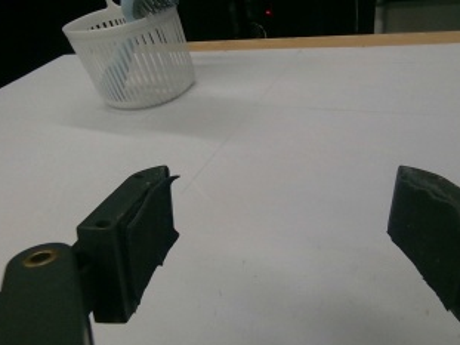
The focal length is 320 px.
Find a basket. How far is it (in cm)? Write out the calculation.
Location: (130, 62)
Edge pixels: (83, 64), (185, 40)
Apparent size = sqrt((185 - 83)^2 + (64 - 40)^2) = 105 px
Actual size ≈ 11.6 cm
Distance from the camera = focal length * actual size / apparent size = 320 * 11.6 / 105 = 35.4 cm
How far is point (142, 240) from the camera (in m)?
0.077
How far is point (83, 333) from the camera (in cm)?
4.8
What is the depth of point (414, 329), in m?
0.144
